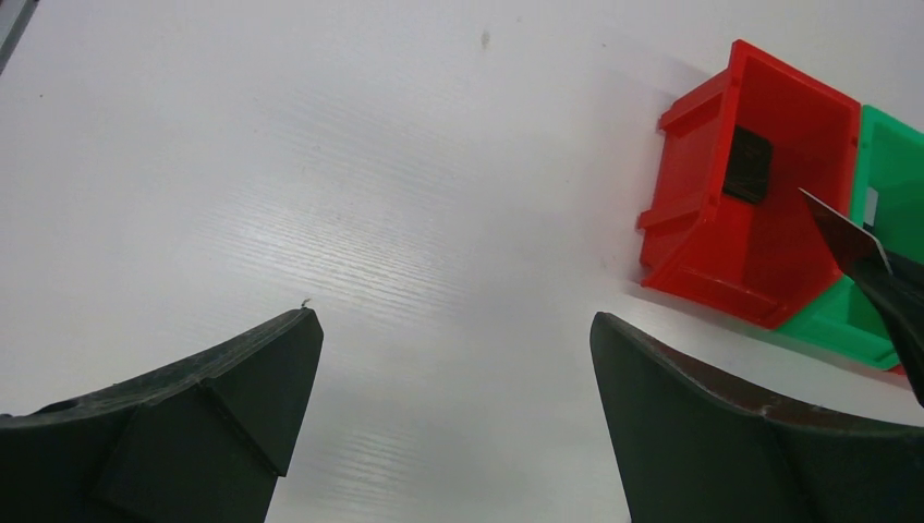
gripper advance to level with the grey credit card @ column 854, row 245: 8.3 centimetres
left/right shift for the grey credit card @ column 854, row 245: Right 20.5 centimetres
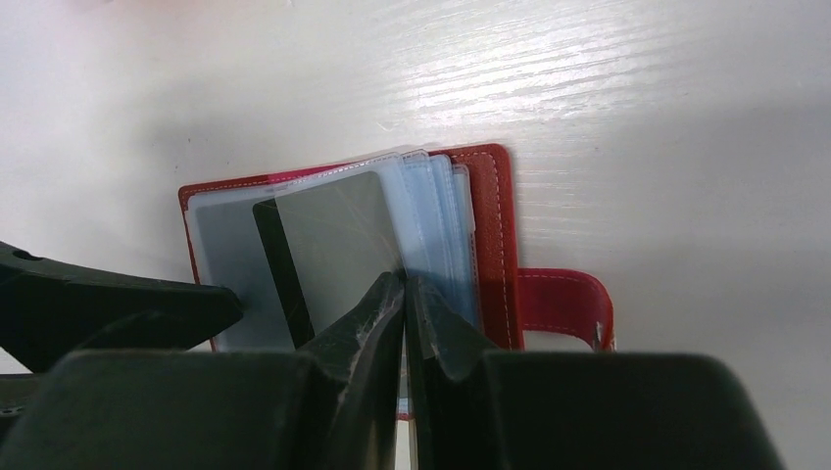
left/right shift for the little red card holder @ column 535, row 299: Right 4.2 centimetres
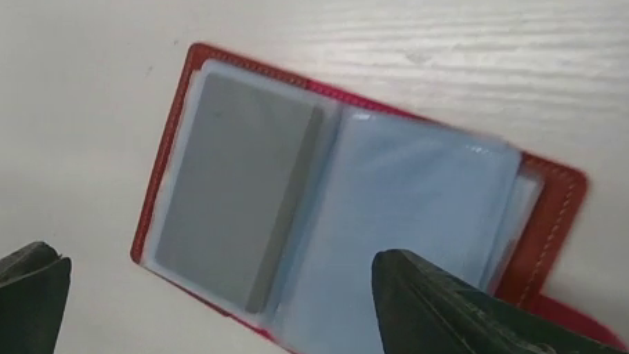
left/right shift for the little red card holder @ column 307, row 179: Right 3.2 centimetres
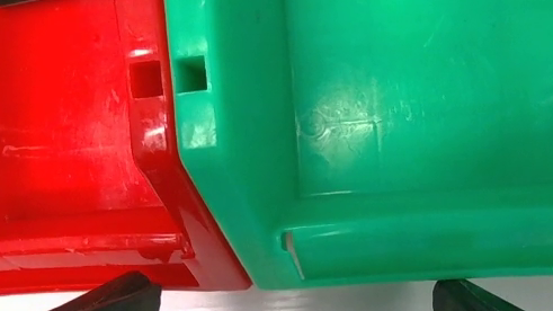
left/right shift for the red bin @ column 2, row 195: Left 11.5 centimetres
